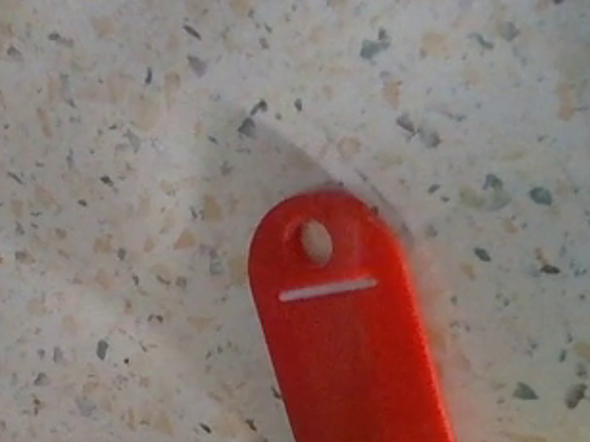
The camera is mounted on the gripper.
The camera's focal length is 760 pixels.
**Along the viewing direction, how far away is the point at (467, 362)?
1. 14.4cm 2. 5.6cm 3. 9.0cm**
3

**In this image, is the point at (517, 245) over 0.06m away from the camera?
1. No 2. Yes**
2

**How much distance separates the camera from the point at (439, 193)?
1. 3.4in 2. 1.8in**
1

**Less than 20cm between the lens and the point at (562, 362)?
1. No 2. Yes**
2

